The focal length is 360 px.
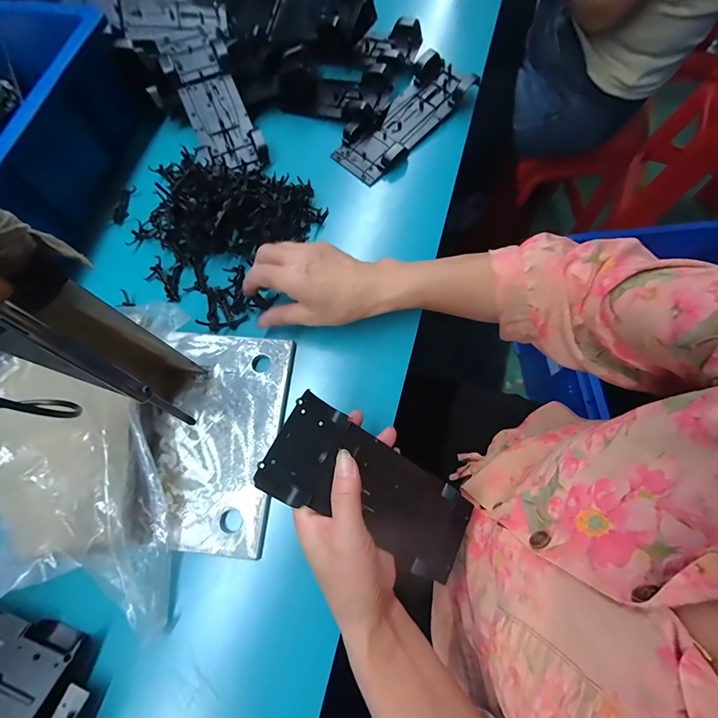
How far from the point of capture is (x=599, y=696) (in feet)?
0.61

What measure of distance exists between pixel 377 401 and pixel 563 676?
0.741 ft

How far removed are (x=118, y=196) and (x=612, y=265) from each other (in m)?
0.53

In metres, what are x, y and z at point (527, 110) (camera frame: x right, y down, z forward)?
(0.318, -0.468, 0.673)

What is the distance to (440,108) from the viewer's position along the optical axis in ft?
1.44

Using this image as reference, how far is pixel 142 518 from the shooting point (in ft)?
0.98

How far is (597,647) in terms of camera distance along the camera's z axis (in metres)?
0.20

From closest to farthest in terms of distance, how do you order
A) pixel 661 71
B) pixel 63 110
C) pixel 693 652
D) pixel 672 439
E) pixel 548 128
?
pixel 693 652, pixel 672 439, pixel 63 110, pixel 661 71, pixel 548 128

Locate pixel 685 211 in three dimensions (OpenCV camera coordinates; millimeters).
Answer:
(1171, -527, 1279)

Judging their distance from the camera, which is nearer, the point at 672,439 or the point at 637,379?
the point at 672,439

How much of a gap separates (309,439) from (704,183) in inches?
62.24

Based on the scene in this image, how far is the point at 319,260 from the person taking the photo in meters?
0.31

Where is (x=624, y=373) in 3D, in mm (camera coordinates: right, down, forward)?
(238, 13, 320)

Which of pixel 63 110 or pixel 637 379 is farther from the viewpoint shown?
pixel 63 110

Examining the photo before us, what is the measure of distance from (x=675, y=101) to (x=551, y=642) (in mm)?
1620

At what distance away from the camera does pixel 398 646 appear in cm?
24.8

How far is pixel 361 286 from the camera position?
312 millimetres

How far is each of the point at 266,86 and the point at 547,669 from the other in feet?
2.08

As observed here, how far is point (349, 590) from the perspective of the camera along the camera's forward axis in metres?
0.24

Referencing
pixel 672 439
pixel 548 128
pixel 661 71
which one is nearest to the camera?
pixel 672 439

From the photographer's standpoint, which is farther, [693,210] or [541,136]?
[693,210]

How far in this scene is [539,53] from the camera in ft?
2.20

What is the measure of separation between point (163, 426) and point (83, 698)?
20.3cm
